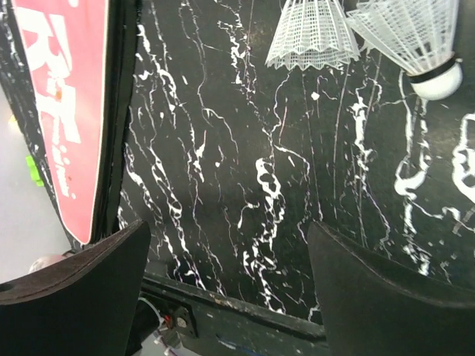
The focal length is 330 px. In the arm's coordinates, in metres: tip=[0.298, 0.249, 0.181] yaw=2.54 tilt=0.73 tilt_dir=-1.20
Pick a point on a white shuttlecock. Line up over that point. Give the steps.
White shuttlecock: pixel (312, 42)
Spot straight below the gripper: (349, 135)
Gap right in the image ≈ -0.015 m
Gap up in the image ≈ 0.072 m
Image right, in the arm's axes = (cos(yaw), sin(yaw)) = (cos(2.54), sin(2.54)) = (-0.824, 0.566)
Image up, in the arm's axes = (-sin(yaw), cos(yaw)) = (-0.566, -0.824)
Move = gap right * image right + gap up * image up = -0.015 * (-0.824, 0.566) + 0.072 * (-0.566, -0.824) = (-0.028, -0.068) m
Goal = tip + move = (0.298, 0.249) + (-0.028, -0.068) = (0.270, 0.181) m
Distance to move = sqrt((-0.028)^2 + (-0.068)^2) = 0.074 m
Already lined up (within 0.02 m)? 0.074 >= 0.02, so no
